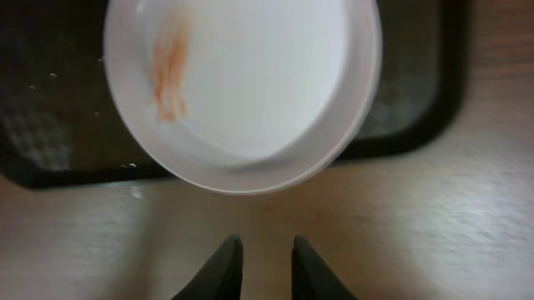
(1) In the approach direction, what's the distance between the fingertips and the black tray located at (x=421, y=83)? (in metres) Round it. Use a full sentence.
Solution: Moving straight along its axis, the tool tip reaches the level of the black tray located at (x=421, y=83) after 0.12 m.
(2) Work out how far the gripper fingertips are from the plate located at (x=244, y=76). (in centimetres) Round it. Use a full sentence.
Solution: The separation between the fingertips and the plate located at (x=244, y=76) measures 15 cm.
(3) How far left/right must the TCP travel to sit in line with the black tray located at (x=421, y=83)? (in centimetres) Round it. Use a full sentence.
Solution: For the fingers to line up with the black tray located at (x=421, y=83), the hand should shift 11 cm right.
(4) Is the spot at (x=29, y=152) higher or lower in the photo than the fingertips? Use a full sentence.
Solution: In the photo, the spot at (x=29, y=152) appears higher than the fingertips.
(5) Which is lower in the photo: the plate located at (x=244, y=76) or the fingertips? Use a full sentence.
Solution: The fingertips are lower in the photo.
